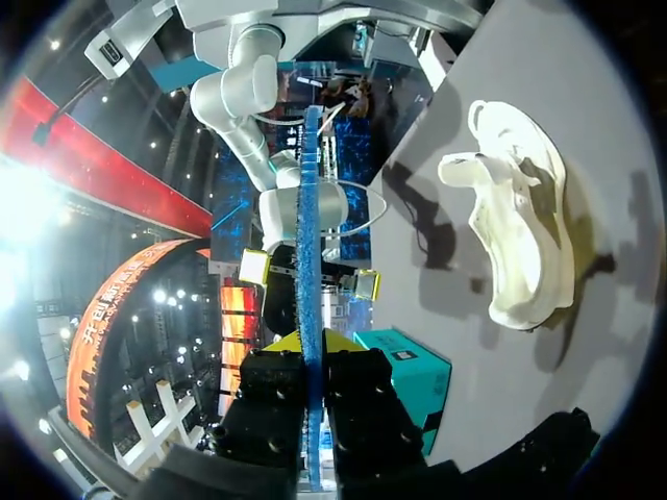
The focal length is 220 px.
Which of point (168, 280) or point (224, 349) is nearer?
point (168, 280)

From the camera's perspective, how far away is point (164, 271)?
369.1 cm

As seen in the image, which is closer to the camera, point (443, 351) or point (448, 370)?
point (448, 370)

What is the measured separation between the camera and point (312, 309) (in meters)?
0.076

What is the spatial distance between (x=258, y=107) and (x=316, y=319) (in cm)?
44.7

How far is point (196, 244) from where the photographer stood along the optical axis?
4572 millimetres

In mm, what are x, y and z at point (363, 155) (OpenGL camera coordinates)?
(471, 1201, -2623)

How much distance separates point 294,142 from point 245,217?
112.7 cm

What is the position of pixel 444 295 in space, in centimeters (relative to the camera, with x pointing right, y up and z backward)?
(26.0, -10.1, -43.0)

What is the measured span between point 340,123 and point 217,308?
4848 millimetres

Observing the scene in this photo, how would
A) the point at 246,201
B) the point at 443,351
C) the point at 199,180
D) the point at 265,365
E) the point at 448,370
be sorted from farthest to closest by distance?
the point at 199,180, the point at 246,201, the point at 443,351, the point at 448,370, the point at 265,365

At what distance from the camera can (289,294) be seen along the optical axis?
0.260 meters

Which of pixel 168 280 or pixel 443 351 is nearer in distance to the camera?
pixel 443 351

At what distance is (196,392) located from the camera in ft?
13.080

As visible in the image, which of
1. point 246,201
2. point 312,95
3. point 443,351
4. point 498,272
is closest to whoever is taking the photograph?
point 498,272

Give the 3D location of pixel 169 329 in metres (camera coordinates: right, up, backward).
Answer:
(-3.407, -1.742, -3.666)

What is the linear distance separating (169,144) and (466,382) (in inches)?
212.64

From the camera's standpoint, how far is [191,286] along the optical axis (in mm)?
4419

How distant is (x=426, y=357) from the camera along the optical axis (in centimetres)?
43.2

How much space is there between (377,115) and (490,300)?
118.91 inches

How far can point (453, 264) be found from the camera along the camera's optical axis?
15.72 inches

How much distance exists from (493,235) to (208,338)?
19.825 feet

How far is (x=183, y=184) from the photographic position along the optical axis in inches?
158.90
